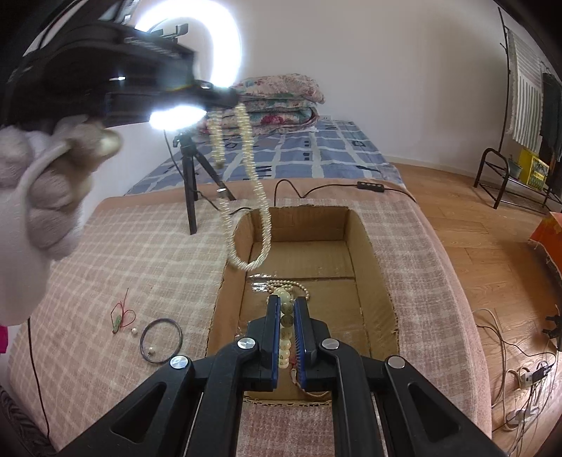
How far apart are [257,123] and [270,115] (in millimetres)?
82

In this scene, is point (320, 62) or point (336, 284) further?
point (320, 62)

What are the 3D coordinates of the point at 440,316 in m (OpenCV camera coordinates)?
(0.210, 0.096, 0.221)

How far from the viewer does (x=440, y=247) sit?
333mm

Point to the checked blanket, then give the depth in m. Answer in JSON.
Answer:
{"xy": [116, 253], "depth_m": 0.378}

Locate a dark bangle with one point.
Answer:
(161, 340)

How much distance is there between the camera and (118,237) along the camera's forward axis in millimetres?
424

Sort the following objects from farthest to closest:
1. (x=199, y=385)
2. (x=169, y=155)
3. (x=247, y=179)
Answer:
(x=169, y=155), (x=247, y=179), (x=199, y=385)

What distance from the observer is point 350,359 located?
0.219ft

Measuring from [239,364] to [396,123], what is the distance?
1.736 m

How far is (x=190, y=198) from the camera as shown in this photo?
400mm

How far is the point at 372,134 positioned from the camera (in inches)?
53.42

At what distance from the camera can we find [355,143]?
86.0 centimetres

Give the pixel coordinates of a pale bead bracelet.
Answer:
(285, 316)

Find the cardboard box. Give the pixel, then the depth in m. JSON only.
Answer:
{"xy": [365, 239], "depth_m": 0.267}

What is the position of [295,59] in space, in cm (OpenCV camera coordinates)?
(8.7, -124.5, 106.2)

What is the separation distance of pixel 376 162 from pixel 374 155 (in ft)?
0.235

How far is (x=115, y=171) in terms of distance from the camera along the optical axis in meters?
0.620

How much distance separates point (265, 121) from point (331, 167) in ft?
1.883

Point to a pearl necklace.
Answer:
[246,197]

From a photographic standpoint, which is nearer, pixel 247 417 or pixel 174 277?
pixel 247 417

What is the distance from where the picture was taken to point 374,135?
1359mm
